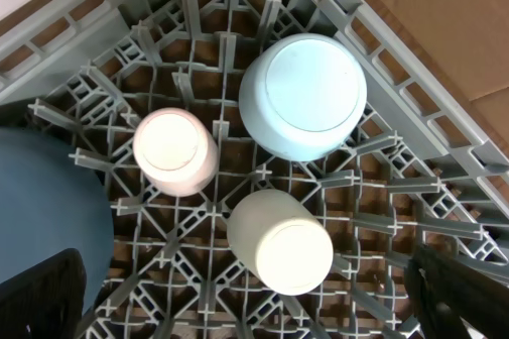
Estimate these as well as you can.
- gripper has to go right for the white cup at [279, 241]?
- yep
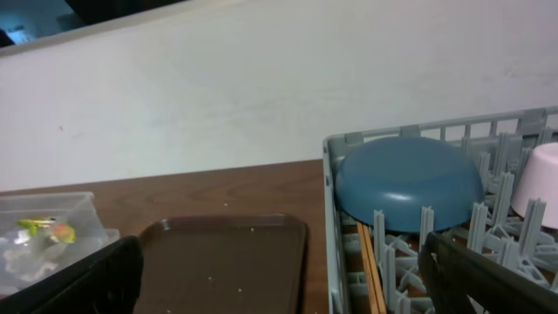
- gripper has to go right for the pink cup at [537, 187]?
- yep
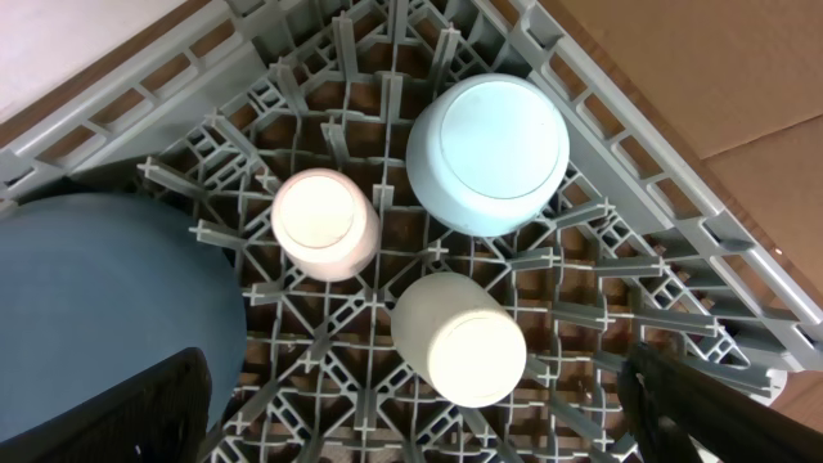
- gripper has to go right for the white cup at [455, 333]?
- yep
